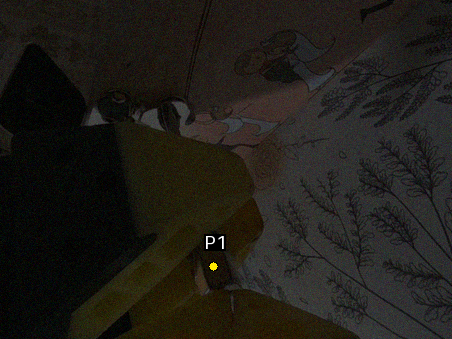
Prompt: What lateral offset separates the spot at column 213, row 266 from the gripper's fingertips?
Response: 5 millimeters left

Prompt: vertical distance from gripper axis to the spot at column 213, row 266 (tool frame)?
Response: 12 millimeters up

